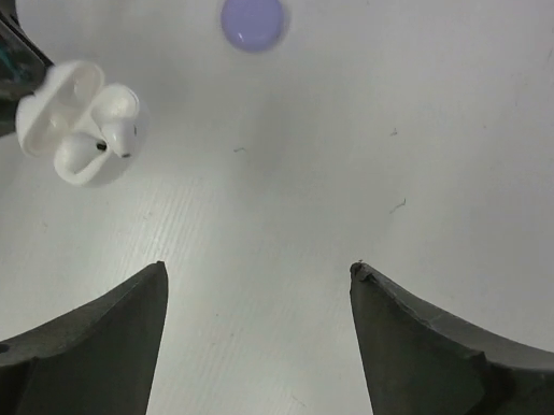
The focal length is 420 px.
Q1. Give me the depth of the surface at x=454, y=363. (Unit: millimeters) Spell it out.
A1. seventy millimetres

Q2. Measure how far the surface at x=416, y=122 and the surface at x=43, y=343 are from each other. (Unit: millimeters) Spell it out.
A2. three hundred twenty-two millimetres

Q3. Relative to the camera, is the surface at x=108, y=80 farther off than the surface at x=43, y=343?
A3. yep

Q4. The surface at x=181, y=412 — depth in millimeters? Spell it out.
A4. three hundred forty millimetres

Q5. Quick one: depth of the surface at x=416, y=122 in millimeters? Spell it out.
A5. three hundred forty-two millimetres

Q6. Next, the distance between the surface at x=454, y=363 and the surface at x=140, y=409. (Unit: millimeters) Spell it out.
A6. eighty-six millimetres

